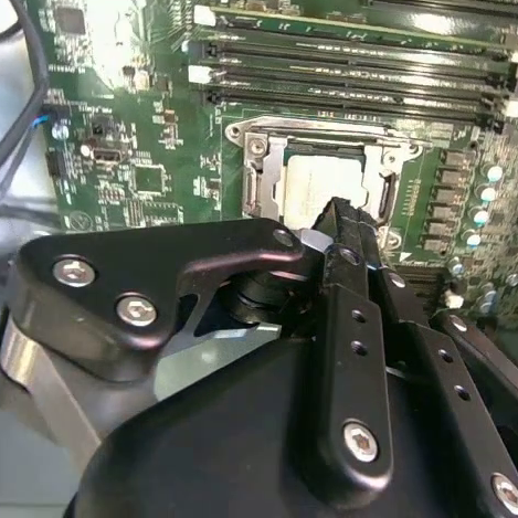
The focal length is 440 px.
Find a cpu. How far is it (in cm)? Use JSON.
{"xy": [317, 187], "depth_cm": 23.2}
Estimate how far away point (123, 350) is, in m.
0.06
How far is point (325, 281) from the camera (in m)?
0.11
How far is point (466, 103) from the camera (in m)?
0.22
